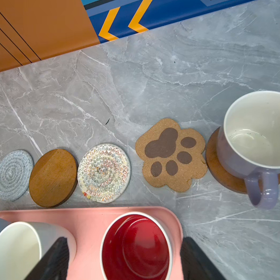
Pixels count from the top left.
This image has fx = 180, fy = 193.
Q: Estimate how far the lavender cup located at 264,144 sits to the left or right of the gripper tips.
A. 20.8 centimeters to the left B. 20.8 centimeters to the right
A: B.
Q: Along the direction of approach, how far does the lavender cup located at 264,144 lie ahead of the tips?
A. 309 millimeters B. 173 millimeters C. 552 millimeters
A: B.
